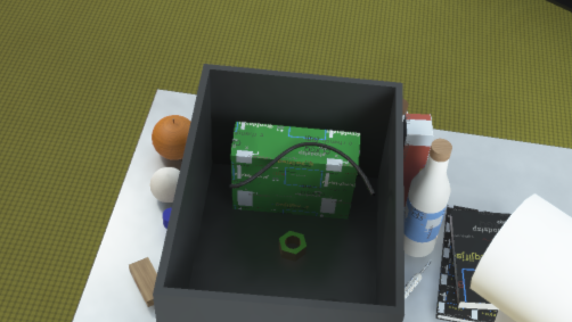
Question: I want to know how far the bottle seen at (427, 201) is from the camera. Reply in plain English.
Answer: It's about 4.1 feet away.

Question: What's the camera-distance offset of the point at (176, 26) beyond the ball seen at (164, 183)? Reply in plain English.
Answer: The gap is 4.3 feet.

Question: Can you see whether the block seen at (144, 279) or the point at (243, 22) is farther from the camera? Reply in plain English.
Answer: The point at (243, 22) is deeper.

